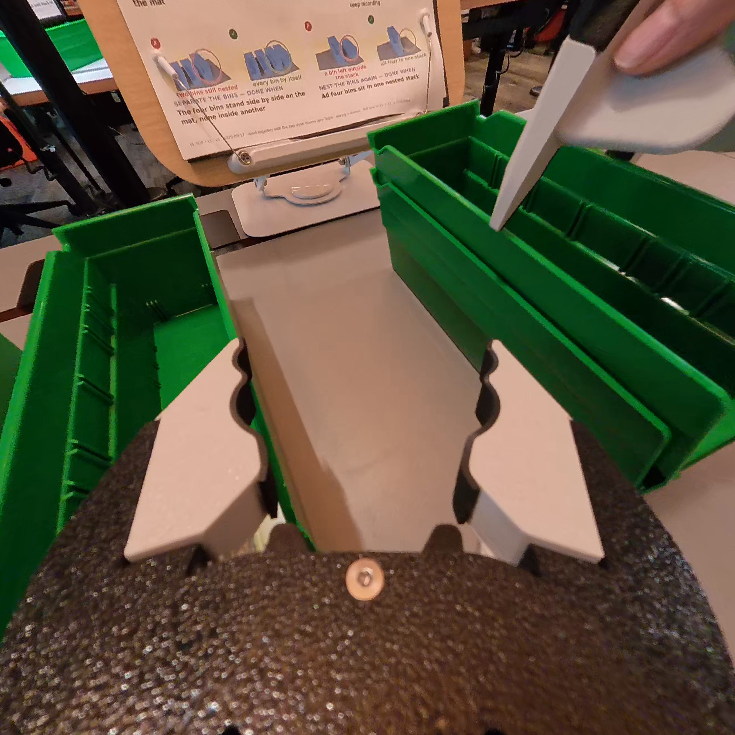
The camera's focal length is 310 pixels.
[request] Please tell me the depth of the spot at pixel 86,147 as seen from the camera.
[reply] Maybe 53.4 centimeters.
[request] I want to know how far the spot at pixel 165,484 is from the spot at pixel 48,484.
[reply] About 12.1 centimeters apart.
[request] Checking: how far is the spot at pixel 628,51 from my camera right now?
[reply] It's 10.4 centimeters away.
